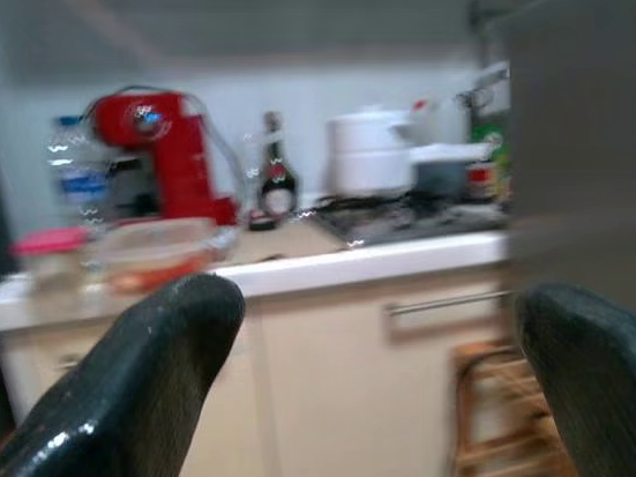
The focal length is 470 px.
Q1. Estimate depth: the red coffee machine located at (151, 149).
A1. 92.3 cm.

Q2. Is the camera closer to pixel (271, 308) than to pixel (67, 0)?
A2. Yes.

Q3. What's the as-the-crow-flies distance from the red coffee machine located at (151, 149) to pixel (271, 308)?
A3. 45.7 cm.

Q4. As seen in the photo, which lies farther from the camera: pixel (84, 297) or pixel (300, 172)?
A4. Pixel (300, 172).

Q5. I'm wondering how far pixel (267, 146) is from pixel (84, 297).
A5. 58.4 cm.

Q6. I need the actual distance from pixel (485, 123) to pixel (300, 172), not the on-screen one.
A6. 47.1 cm.

